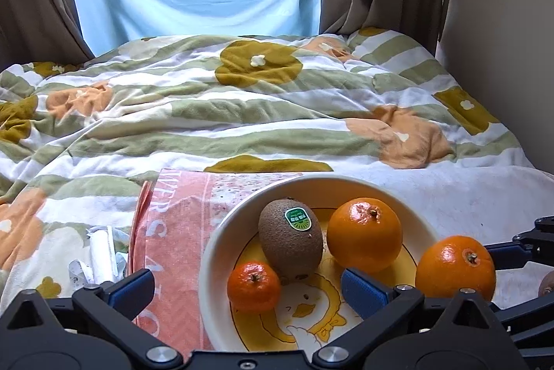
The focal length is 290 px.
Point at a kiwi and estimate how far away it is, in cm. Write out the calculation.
Pixel: (290, 232)
Edges: (281, 199), (301, 279)
Apparent span = sqrt((301 - 281)**2 + (279 - 199)**2) = 82 px
True span ~ 6.4 cm
Depth = focal length * true span / apparent span = 290 * 6.4 / 82 = 22.6 cm
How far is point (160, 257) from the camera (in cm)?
24.6
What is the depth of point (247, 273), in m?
0.198
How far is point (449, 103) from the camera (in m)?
0.742
